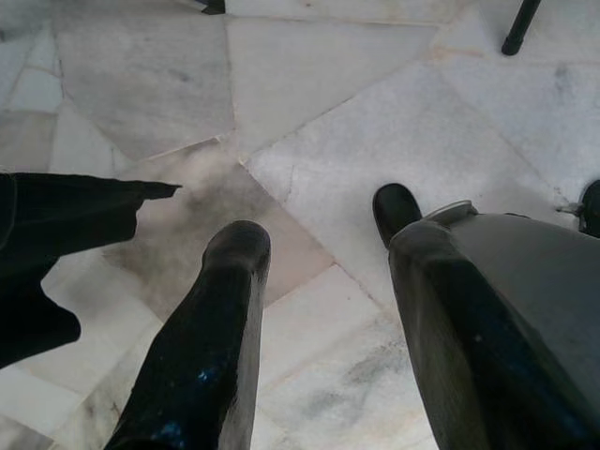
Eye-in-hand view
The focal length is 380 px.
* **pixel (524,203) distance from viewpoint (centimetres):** 56
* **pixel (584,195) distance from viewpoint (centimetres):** 55
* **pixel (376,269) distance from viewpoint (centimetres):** 60
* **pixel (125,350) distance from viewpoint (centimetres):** 69
